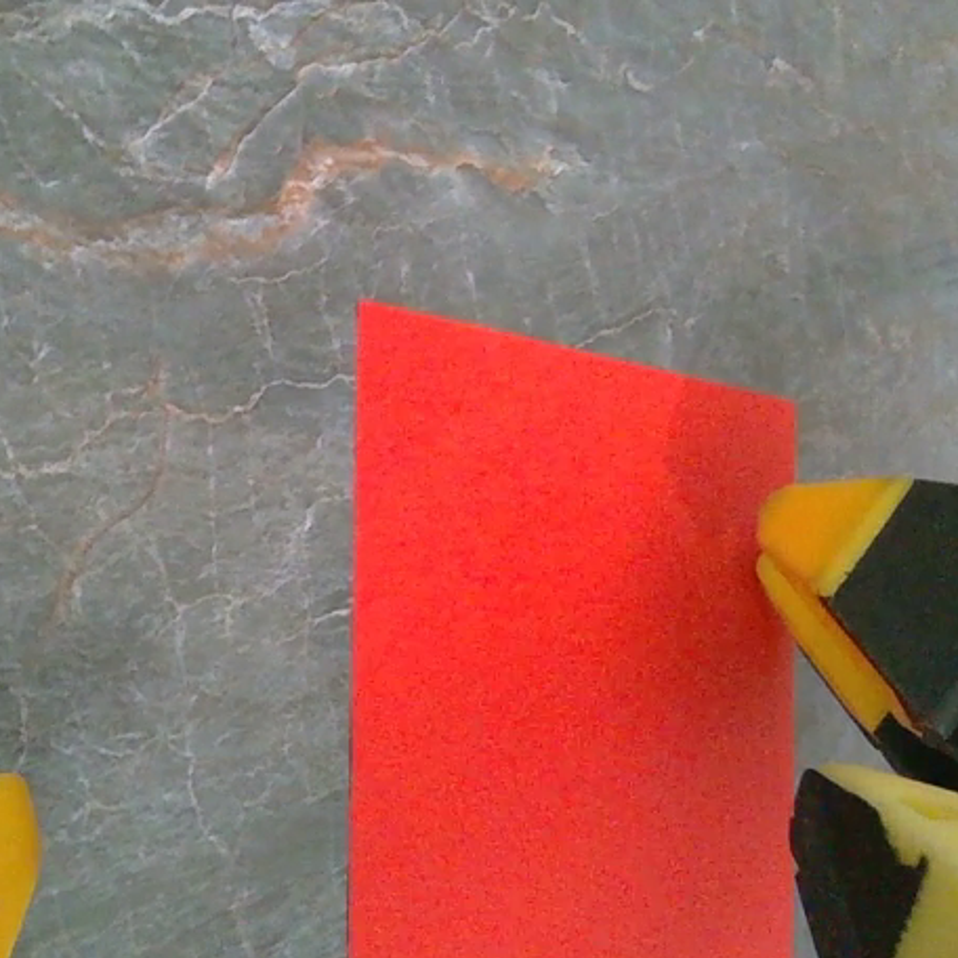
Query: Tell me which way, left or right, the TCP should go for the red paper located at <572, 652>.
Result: right
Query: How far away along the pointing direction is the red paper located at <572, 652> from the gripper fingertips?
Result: 10.5 centimetres
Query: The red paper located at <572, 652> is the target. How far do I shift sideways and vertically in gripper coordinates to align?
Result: 4.2 centimetres to the right, then 5.3 centimetres down
